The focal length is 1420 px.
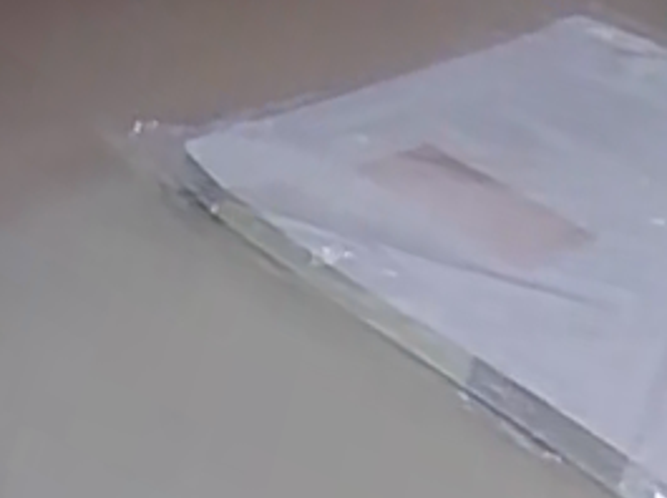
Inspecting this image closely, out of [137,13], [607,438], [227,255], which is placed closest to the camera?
[607,438]

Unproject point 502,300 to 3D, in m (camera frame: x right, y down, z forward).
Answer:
(0.077, 0.023, 0.639)

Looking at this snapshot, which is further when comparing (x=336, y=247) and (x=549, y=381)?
(x=336, y=247)

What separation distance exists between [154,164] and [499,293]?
0.208 metres

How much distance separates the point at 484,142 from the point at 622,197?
11.4 centimetres

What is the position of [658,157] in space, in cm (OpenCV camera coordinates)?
(18.0, -5.1, 77.8)

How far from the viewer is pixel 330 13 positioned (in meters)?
1.117

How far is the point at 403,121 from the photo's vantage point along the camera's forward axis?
822 millimetres

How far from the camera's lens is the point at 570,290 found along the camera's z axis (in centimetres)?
64.6

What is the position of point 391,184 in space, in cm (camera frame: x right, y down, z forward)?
(3.1, -3.4, 74.0)

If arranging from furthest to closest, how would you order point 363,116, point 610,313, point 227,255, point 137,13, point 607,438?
1. point 137,13
2. point 363,116
3. point 227,255
4. point 610,313
5. point 607,438

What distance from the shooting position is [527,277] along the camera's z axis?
26.07 inches

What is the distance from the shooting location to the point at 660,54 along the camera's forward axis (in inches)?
34.76

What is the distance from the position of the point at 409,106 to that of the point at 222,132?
12.1cm

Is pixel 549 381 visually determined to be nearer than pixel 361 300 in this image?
Yes

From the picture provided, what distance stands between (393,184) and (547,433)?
0.684 ft

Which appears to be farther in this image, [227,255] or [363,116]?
[363,116]

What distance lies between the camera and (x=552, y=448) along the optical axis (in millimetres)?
573

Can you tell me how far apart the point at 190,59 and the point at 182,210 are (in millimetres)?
424

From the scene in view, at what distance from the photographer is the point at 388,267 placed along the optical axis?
0.669 metres

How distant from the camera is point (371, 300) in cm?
65.2

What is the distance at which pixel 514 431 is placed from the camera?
58.2cm

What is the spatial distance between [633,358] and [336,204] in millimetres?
187
